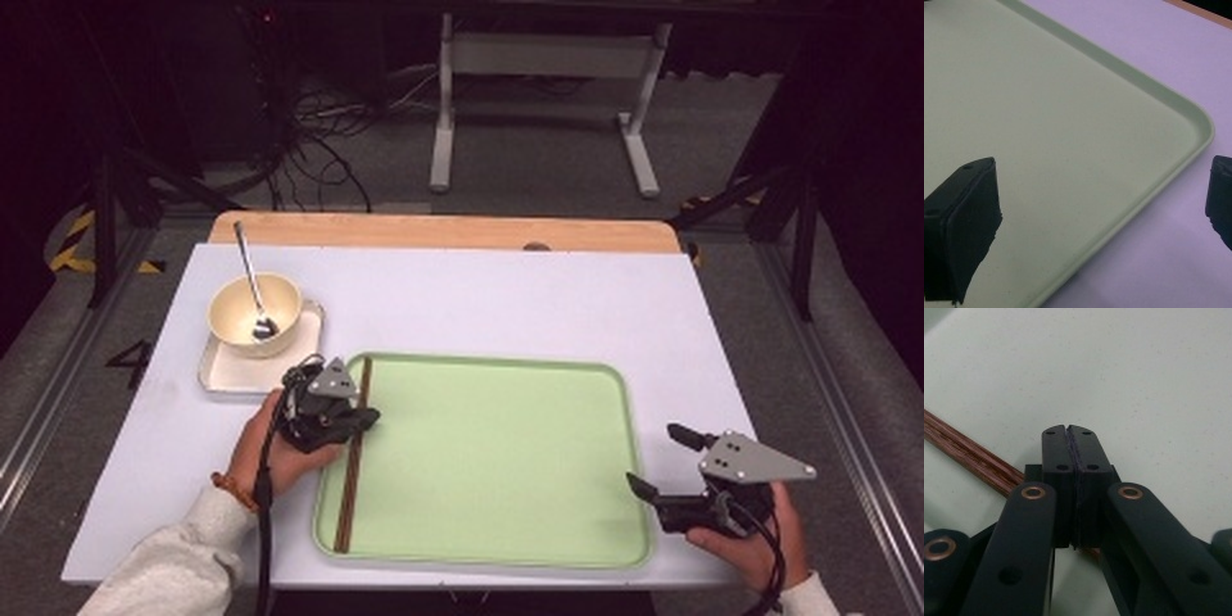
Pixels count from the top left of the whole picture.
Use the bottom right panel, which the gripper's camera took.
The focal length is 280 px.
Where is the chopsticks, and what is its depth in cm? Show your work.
Location: (937, 437)
Opposite edges: (930, 441), (944, 421)
Span in pixels = √((944 − 930)² + (441 − 421)²) = 24 px
Real span ≈ 1.0 cm
Distance = focal length × real span ÷ span in pixels = 280 × 1.0 ÷ 24 = 11.7 cm
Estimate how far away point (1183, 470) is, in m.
0.117
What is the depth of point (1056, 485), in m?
0.080
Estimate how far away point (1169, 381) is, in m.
0.134
